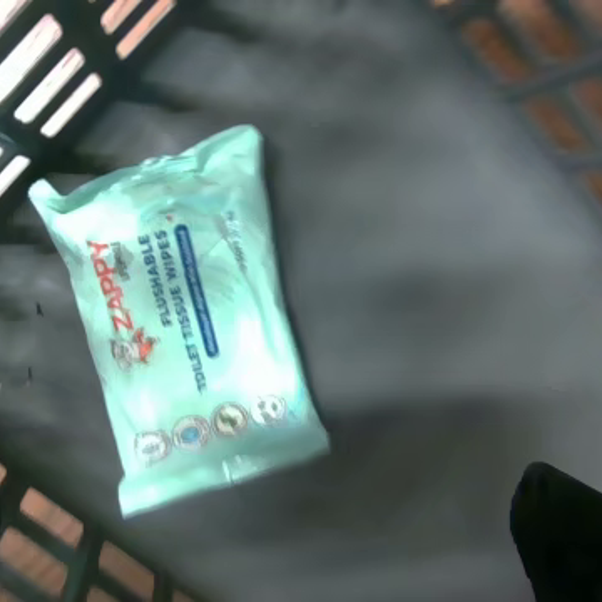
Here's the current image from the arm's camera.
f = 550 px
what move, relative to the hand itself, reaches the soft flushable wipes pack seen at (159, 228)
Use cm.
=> left: 3.0 cm / up: 1.3 cm / forward: 10.6 cm
